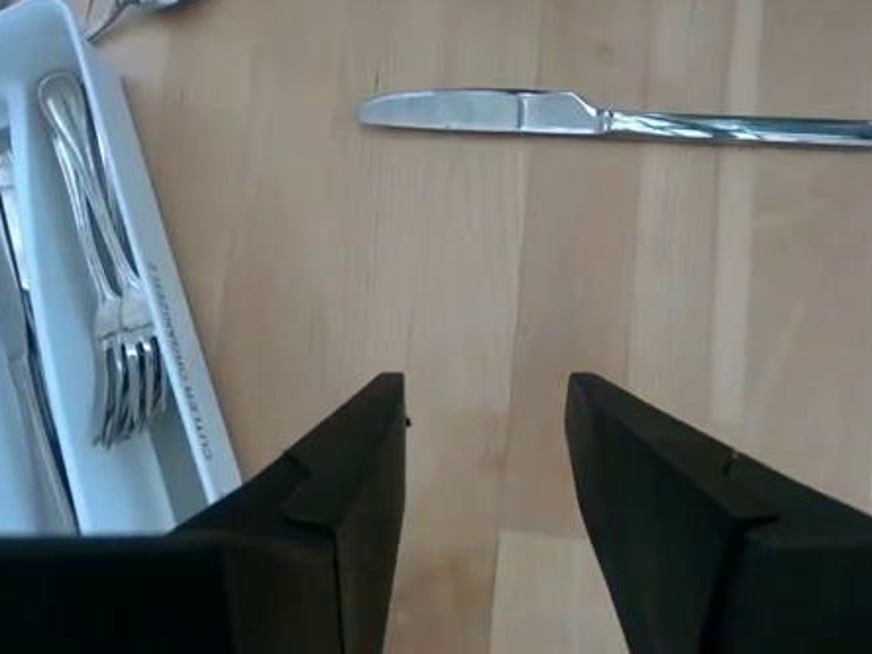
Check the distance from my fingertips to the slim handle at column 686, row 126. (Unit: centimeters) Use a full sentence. From the end effector fingertips to the slim handle at column 686, row 126 it is 21.7 centimeters.
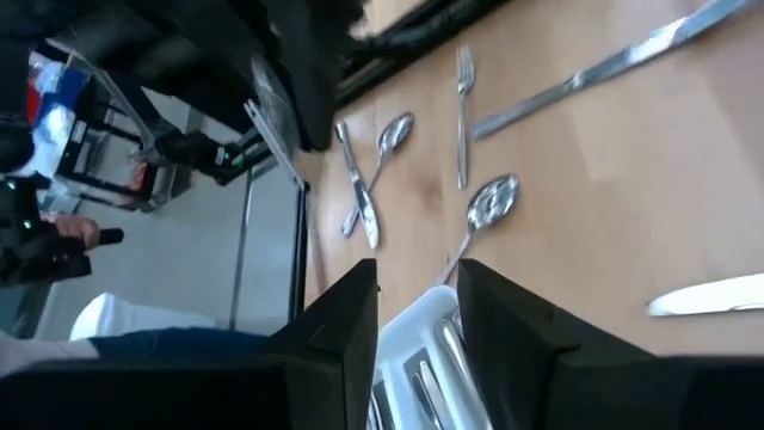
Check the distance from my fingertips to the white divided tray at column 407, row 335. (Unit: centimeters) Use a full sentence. From the end effector fingertips to the white divided tray at column 407, row 335 it is 27.1 centimeters.
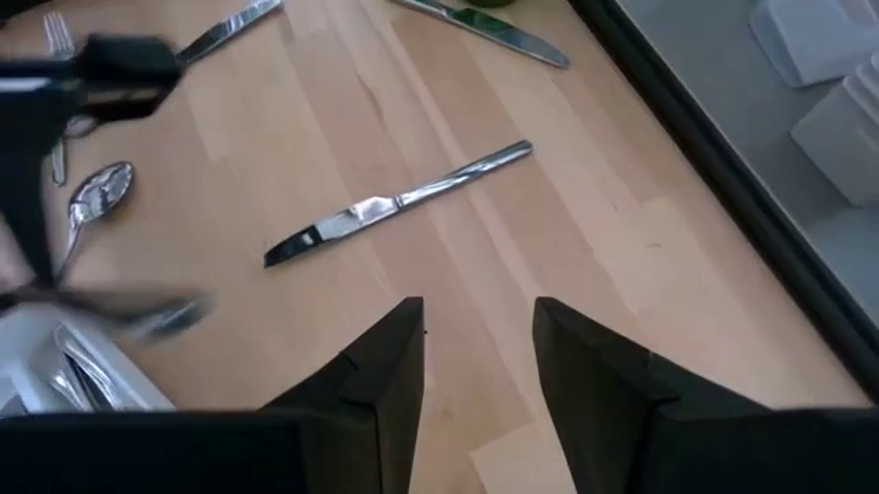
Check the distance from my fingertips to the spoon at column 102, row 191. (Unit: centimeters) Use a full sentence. From the end effector fingertips to the spoon at column 102, row 191 it is 39.2 centimeters.
